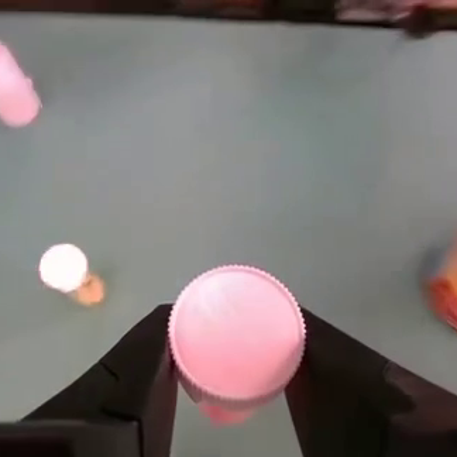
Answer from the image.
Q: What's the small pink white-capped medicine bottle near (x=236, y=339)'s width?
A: Approximately 2.7 centimeters.
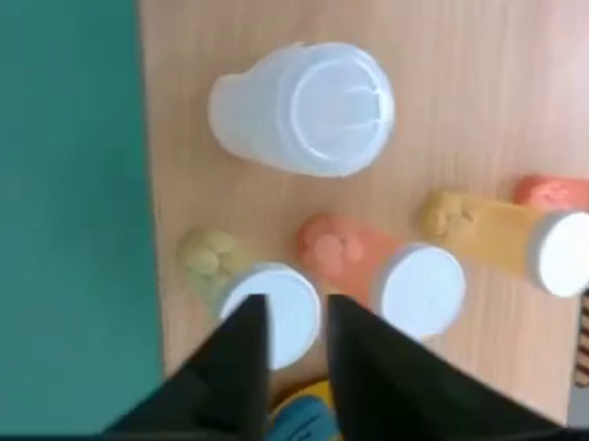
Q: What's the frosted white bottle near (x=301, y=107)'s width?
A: Approximately 3.0 centimeters.
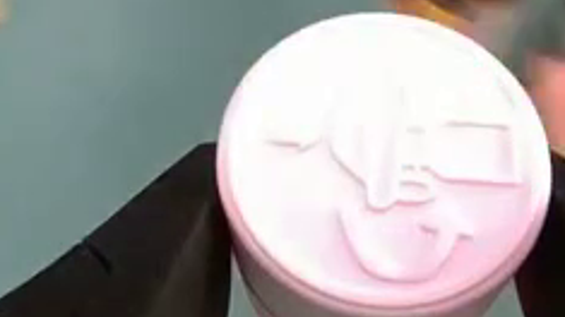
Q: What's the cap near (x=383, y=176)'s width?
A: Approximately 3.7 centimeters.
